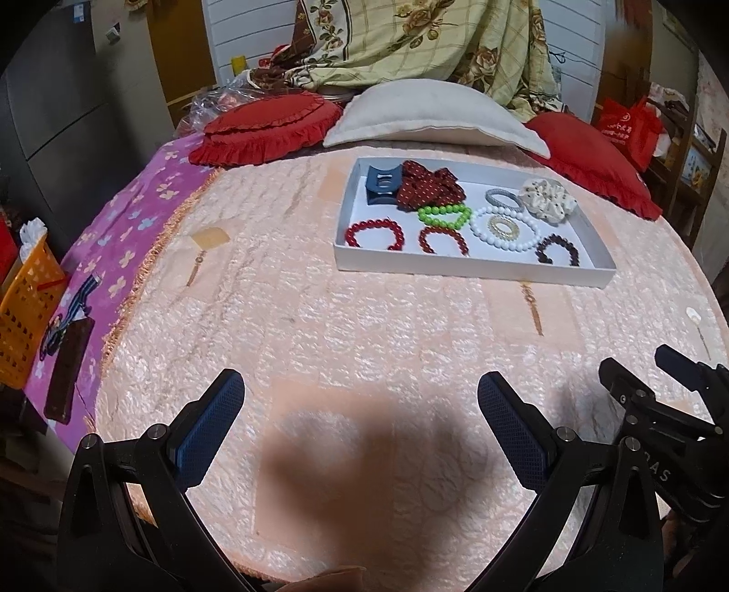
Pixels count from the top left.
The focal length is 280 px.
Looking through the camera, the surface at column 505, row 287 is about 26.0 cm away.
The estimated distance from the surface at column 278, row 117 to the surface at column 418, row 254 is 41.9 cm.
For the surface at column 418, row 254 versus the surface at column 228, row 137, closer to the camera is the surface at column 418, row 254.
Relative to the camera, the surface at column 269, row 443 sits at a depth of 18.1 cm.
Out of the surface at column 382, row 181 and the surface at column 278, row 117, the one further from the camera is the surface at column 278, row 117.
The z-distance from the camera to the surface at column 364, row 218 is 33.3 cm.
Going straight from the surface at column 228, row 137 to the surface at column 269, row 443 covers 54.5 cm.
